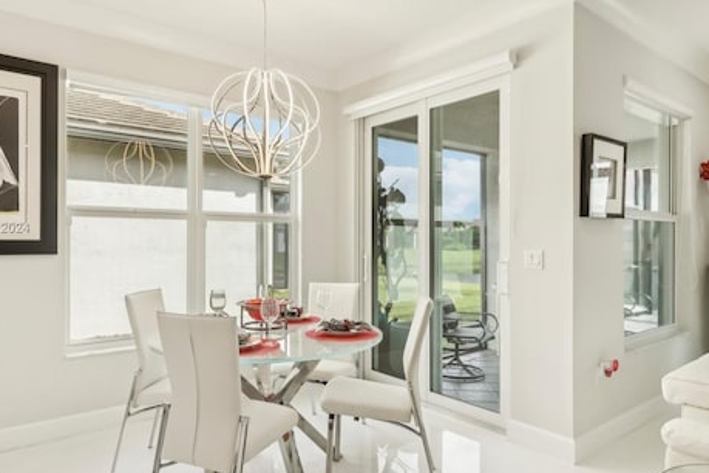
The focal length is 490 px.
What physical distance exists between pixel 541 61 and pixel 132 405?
9.97ft

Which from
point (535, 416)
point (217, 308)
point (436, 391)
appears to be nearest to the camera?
point (217, 308)

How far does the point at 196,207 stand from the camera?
3613 mm

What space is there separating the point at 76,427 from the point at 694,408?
326cm

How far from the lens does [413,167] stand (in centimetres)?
395

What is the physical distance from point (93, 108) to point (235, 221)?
129cm

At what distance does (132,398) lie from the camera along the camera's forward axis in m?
2.55

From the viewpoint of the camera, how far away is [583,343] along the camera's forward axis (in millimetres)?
2905

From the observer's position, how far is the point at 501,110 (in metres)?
3.22

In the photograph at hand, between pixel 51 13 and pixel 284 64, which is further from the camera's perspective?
pixel 284 64

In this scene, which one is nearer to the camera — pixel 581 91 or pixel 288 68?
pixel 581 91

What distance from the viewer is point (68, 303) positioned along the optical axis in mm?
3092

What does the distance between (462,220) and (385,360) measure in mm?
1434

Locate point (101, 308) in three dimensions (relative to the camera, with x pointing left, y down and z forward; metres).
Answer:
(1.73, 0.49, 3.23)

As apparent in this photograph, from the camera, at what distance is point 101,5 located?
9.83 feet

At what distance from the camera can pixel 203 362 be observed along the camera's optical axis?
182 centimetres

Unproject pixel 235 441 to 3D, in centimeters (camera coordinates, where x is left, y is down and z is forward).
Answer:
(45, 77, 182)

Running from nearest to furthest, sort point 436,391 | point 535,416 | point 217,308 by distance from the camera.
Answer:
point 217,308 < point 535,416 < point 436,391

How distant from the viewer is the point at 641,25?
11.0 feet

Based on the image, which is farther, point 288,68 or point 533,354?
point 288,68

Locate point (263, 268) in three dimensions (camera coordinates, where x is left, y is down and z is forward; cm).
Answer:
(77, 26, 406)

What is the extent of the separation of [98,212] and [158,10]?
1.39 meters

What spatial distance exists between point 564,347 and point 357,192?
2.13 metres
